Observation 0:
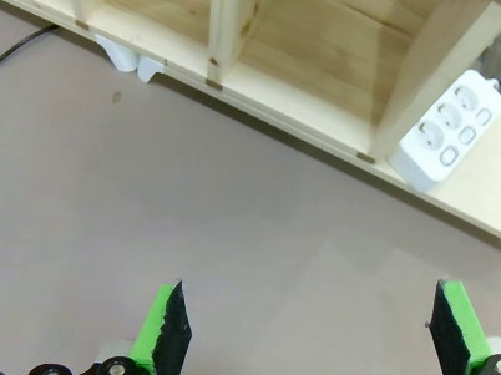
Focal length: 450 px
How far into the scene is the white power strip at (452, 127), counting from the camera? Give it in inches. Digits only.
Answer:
19.2
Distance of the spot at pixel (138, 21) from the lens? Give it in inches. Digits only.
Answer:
20.0
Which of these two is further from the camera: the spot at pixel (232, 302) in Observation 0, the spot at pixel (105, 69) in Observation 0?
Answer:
spot at pixel (105, 69) in Observation 0
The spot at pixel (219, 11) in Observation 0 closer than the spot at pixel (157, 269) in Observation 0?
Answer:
yes
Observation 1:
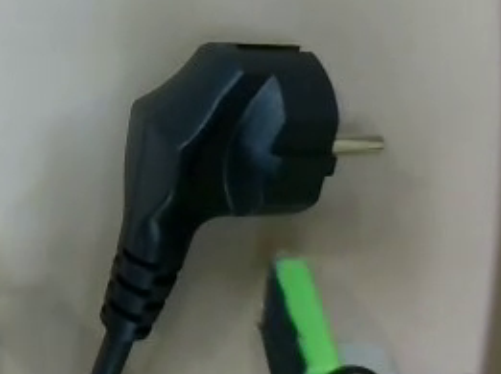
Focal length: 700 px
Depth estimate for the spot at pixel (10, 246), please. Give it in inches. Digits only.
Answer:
6.3
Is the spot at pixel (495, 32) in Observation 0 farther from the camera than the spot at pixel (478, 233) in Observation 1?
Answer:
yes
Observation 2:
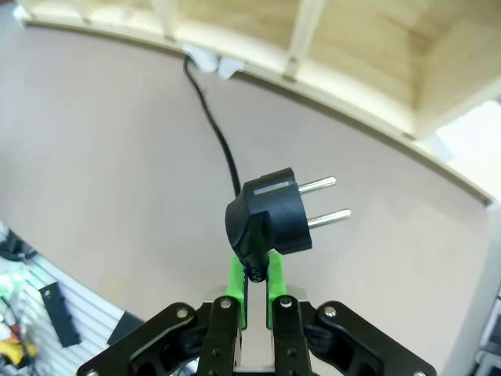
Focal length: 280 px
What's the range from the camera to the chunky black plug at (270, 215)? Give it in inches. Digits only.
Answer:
4.6
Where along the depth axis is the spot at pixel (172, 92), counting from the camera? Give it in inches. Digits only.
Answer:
16.6
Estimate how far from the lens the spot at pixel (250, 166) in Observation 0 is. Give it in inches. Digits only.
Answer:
21.1
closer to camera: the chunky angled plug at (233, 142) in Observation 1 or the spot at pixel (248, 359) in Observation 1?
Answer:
chunky angled plug at (233, 142) in Observation 1
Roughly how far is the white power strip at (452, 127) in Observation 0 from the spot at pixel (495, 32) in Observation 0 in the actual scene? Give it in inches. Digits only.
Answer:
9.4
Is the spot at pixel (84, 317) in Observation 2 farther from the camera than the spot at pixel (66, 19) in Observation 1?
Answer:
yes
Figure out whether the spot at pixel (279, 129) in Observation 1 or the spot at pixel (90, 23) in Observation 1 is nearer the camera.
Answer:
spot at pixel (279, 129) in Observation 1
